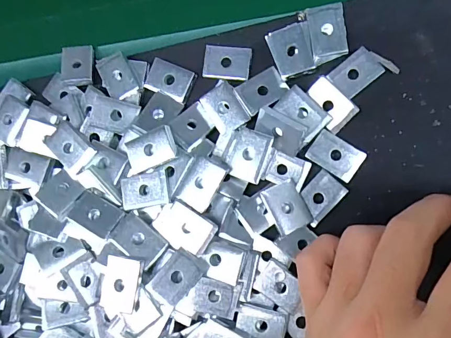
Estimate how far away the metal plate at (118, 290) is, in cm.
19.8
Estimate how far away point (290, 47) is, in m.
0.208
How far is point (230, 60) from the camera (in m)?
0.222
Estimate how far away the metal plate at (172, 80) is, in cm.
23.0
